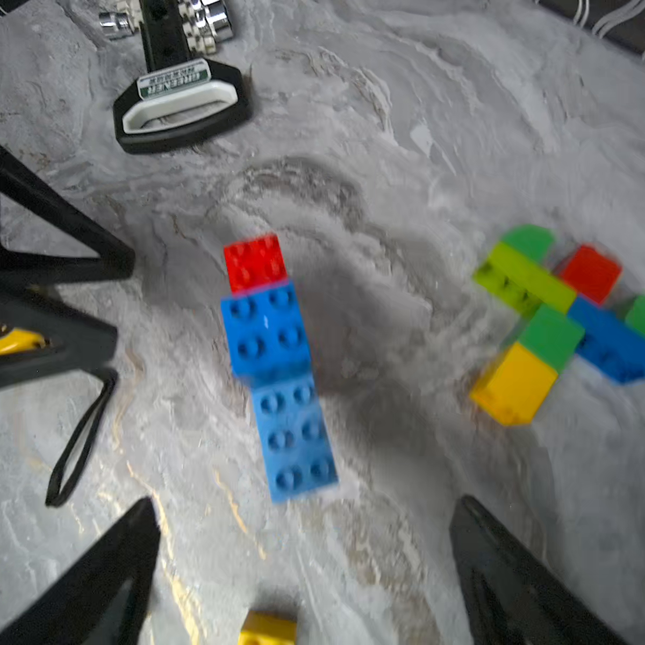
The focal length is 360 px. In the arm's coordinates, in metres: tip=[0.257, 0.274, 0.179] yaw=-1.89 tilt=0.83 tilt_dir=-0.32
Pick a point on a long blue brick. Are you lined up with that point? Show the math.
Long blue brick: pixel (293, 440)
Where the gripper would land if lowered straight down: (308, 499)
Error right in the image: about -0.008 m
Error up in the image: about 0.023 m
Image right, in the arm's axes = (cos(yaw), sin(yaw)) = (cos(-1.89), sin(-1.89)) = (-0.314, -0.949)
Image up, in the arm's axes = (-sin(yaw), cos(yaw)) = (0.949, -0.314)
Move = error right * image right + error up * image up = -0.008 * (-0.314, -0.949) + 0.023 * (0.949, -0.314) = (0.024, 0.000) m
New position = tip + move = (0.257, 0.274) + (0.024, 0.000) = (0.281, 0.274) m
Distance to move = sqrt(0.024^2 + 0.000^2) = 0.024 m
Lined up (within 0.02 m)? 0.024 >= 0.02, so no
